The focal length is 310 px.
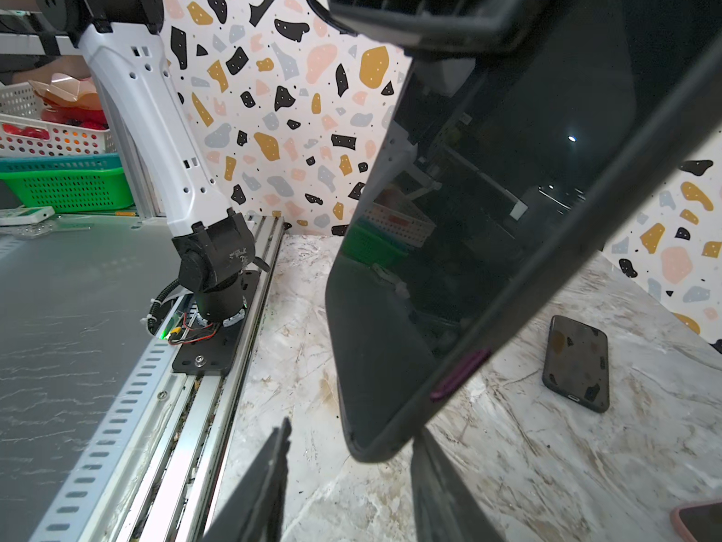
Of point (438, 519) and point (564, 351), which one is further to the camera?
point (564, 351)

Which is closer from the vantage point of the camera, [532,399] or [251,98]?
[532,399]

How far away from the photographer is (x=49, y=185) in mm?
600

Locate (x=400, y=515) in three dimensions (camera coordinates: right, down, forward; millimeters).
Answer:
(36, 212, 291)

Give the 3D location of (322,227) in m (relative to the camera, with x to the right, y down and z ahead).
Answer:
(-0.094, -0.099, 0.745)

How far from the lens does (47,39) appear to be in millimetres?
543

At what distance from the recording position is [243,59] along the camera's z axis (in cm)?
56.0

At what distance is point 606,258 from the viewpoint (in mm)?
725

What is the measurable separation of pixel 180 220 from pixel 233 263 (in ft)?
0.24

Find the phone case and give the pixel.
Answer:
(537, 261)

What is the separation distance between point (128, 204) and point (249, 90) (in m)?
0.36

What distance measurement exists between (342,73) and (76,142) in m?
0.54

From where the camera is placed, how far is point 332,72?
0.58m

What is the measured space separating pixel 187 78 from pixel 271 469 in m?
0.70

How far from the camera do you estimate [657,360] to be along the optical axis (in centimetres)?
47.5

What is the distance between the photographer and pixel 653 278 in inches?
24.73

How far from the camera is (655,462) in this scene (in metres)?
0.35

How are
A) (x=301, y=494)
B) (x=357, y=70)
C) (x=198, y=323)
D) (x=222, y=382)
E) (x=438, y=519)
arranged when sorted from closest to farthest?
(x=438, y=519) → (x=301, y=494) → (x=222, y=382) → (x=198, y=323) → (x=357, y=70)

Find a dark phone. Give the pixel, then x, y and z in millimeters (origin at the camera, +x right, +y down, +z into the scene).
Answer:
(577, 362), at (300, 119, 443)
